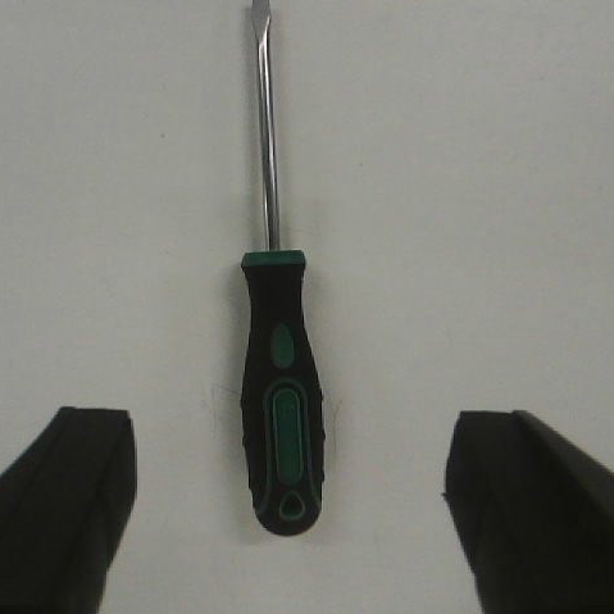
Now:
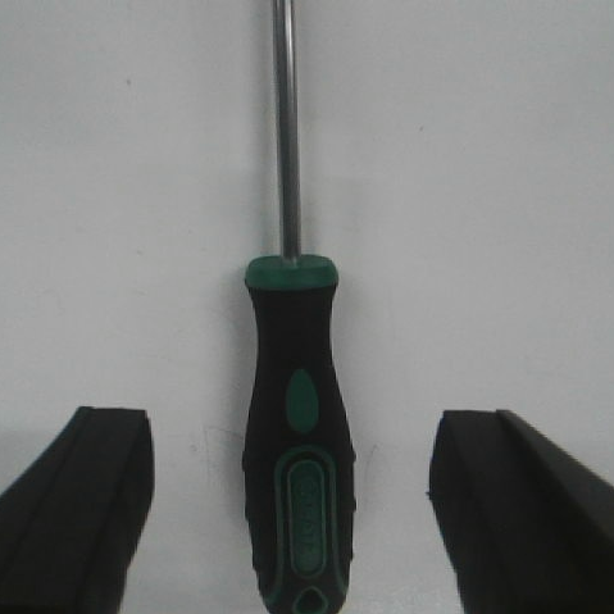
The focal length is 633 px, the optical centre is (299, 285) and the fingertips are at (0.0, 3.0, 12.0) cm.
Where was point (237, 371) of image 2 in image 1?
[236, 340]
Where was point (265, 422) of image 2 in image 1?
[256, 361]
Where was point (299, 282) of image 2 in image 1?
[279, 260]
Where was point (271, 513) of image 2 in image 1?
[261, 430]
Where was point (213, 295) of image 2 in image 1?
[217, 284]
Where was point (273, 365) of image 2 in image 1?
[261, 319]
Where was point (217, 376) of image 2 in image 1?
[221, 346]
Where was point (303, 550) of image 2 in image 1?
[287, 460]
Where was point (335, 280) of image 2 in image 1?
[304, 260]
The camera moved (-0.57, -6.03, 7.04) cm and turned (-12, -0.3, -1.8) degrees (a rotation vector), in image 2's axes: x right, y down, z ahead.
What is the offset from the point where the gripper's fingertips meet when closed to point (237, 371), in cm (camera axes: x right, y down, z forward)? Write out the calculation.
In image 1: (236, 340)
Lens distortion: small
Corrected for the turn = (236, 340) rotated by (12, 0.3, 1.8) degrees = (239, 205)
Disparity in y = 205 - 371 = -166 px
Pixels from centre = 205 - 285 = -80 px
Depth = (focal length · move down - pixels from centre · move ahead) / disparity = (633 · (-6.03) - (-80) · 7.04) / (-166) = (-3816.99 - (-563.2)) / (-166) = -3253.79 / (-166) = 19.6 cm
Right of the camera = (x - centre x) · depth / focal length = (237 - 299) · 19.6 / 633 = -1.9 cm
Down from the camera = (y - centre y) · depth / focal length = (371 - 285) · 19.6 / 633 = 2.7 cm
From the fingertips = (right, down, depth) - fingertips = (-1.9, 2.7, 19.6) - (0.0, 3.0, 12.0) = (-1.9, -0.3, 7.6) cm
Between the fingers? no
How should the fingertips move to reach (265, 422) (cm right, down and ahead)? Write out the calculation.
In image 1: (256, 361)
Lens distortion: small
Corrected for the turn = (256, 361) rotated by (12, 0.3, 1.8) degrees = (259, 227)
Disparity in y = 227 - 422 = -195 px
Pixels from centre = 227 - 285 = -58 px
Depth = (focal length · move down - pixels from centre · move ahead) / disparity = (633 · (-6.03) - (-58) · 7.04) / (-195) = (-3816.99 - (-408.32)) / (-195) = -3408.67 / (-195) = 17.5 cm
Right of the camera = (x - centre x) · depth / focal length = (265 - 299) · 17.5 / 633 = -0.9 cm
Down from the camera = (y - centre y) · depth / focal length = (422 - 285) · 17.5 / 633 = 3.8 cm
From the fingertips = (right, down, depth) - fingertips = (-0.9, 3.8, 17.5) - (0.0, 3.0, 12.0) = (-0.9, 0.8, 5.5) cm
Between the fingers? no
